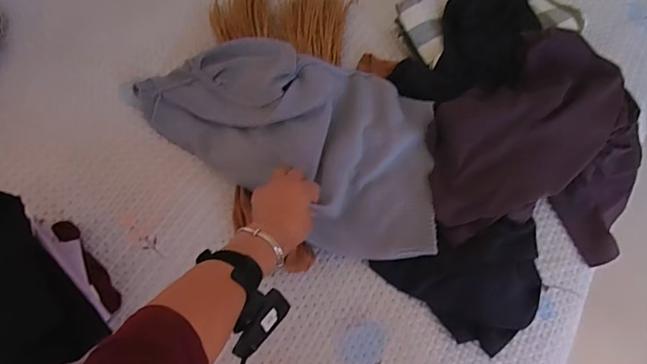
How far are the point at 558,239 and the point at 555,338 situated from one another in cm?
13.7

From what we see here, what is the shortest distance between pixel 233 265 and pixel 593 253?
502 millimetres

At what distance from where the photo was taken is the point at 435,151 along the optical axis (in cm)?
63.9

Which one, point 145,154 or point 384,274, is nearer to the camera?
point 384,274

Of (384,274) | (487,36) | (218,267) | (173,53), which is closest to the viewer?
(218,267)

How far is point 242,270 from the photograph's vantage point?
40.5 centimetres

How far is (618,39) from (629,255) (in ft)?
2.004

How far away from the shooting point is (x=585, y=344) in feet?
3.416

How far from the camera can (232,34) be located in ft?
2.504

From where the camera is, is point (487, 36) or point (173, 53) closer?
point (487, 36)

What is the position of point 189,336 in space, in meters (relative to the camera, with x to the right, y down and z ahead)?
(-0.101, 0.117, 0.319)

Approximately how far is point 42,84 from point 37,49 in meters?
0.089

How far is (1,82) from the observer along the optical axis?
757 millimetres

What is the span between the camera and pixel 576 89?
0.604m

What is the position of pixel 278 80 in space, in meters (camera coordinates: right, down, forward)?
(-0.069, -0.159, 0.659)

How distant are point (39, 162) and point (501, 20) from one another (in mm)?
770

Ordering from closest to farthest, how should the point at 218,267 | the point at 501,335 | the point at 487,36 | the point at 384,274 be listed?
the point at 218,267
the point at 501,335
the point at 384,274
the point at 487,36

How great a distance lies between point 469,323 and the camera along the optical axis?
52.9 cm

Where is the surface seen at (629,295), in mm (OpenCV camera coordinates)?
(777, 288, 1072)

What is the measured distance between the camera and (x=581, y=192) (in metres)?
0.619

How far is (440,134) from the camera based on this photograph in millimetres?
641

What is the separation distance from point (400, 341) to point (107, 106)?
0.602 m

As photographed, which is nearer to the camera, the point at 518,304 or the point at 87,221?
the point at 518,304
